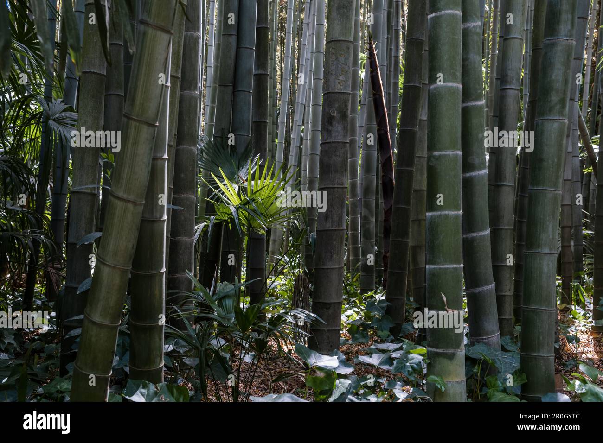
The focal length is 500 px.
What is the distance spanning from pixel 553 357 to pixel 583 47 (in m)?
2.42

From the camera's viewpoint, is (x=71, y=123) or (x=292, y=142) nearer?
(x=71, y=123)

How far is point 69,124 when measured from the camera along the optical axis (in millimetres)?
2885

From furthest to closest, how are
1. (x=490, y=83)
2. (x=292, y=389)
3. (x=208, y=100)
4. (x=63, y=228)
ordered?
(x=208, y=100) > (x=490, y=83) > (x=63, y=228) > (x=292, y=389)

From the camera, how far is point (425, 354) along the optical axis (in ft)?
6.83

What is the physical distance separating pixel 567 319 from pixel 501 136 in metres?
2.37

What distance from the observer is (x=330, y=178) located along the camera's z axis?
2.30 meters

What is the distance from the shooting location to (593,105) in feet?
20.5

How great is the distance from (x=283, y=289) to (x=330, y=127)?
108 inches

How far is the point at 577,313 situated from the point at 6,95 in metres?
5.02

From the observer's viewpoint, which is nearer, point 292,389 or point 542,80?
point 542,80

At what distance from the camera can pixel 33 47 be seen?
2643mm

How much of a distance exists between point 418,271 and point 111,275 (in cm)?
256

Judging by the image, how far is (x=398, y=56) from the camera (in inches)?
184

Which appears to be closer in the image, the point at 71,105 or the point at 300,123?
the point at 71,105

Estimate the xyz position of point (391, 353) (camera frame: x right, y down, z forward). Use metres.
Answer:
(0.39, 0.57, 2.13)

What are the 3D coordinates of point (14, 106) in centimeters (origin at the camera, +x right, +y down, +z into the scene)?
(-160, -64, 277)

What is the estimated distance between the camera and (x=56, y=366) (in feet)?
8.18

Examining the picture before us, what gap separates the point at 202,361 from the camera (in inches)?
73.5

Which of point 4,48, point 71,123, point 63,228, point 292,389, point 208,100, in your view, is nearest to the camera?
point 4,48

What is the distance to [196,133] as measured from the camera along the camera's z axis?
2604 millimetres

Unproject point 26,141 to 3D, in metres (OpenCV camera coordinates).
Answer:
(-1.84, -0.54, 3.32)
